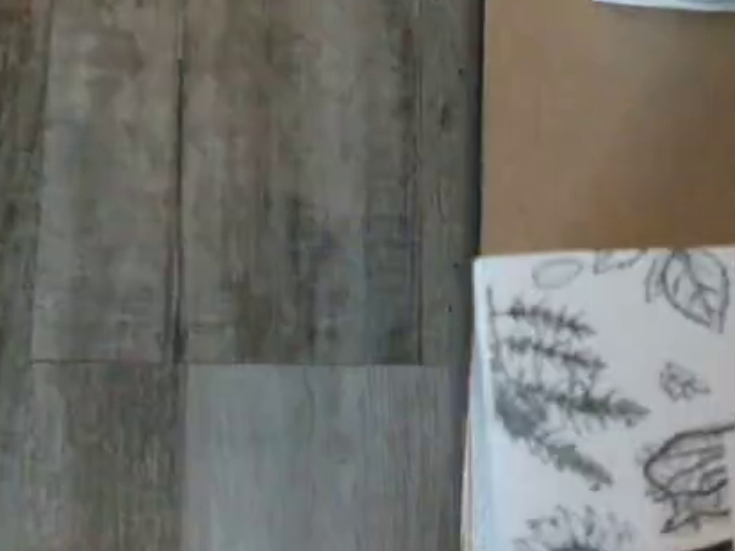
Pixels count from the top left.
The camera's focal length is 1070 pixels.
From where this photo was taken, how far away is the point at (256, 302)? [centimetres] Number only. 38.7
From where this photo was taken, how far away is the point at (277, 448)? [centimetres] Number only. 37.6
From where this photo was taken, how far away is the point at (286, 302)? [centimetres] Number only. 38.6
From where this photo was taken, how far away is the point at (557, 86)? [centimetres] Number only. 32.0
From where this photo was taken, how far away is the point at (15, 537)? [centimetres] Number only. 37.4
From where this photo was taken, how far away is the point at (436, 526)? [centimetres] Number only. 36.9
